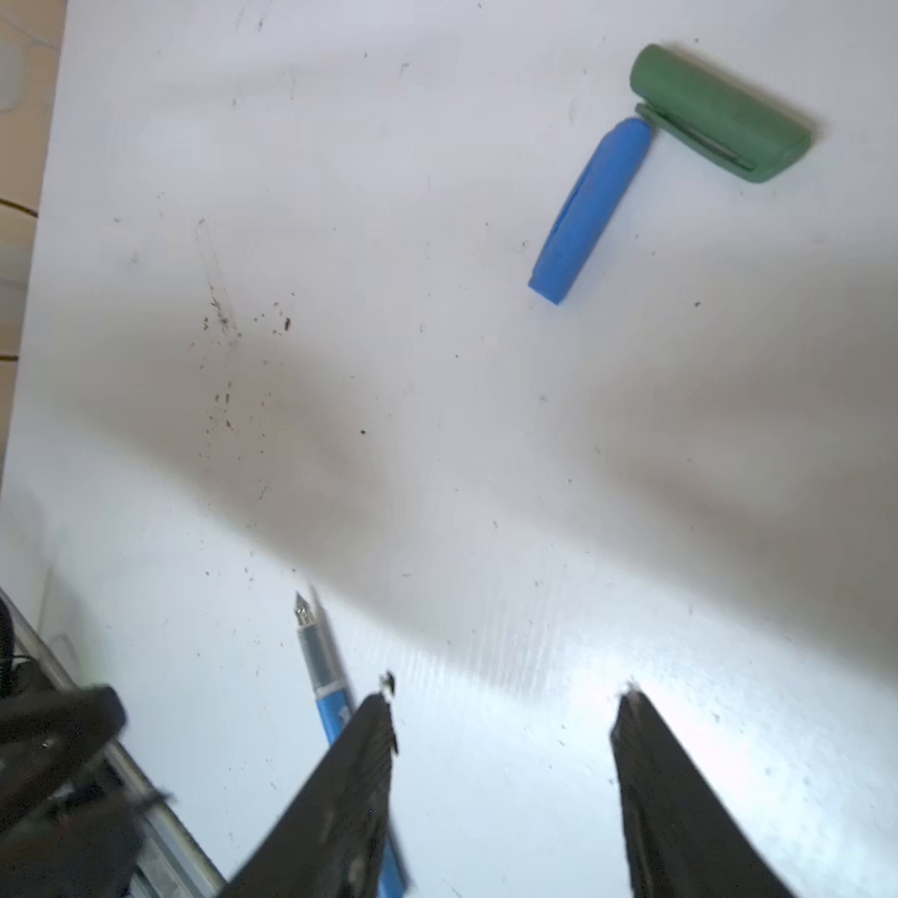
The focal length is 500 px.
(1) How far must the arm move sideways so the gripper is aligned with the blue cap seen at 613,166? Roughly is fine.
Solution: Right by 4 cm.
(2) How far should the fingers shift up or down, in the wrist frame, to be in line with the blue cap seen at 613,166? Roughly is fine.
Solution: Up by 9 cm.
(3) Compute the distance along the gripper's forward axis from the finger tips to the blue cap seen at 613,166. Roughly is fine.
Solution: 12 cm.
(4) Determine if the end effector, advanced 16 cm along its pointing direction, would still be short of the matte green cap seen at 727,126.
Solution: No.
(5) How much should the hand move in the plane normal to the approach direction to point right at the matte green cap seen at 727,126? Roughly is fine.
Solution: Right by 7 cm, then up by 10 cm.
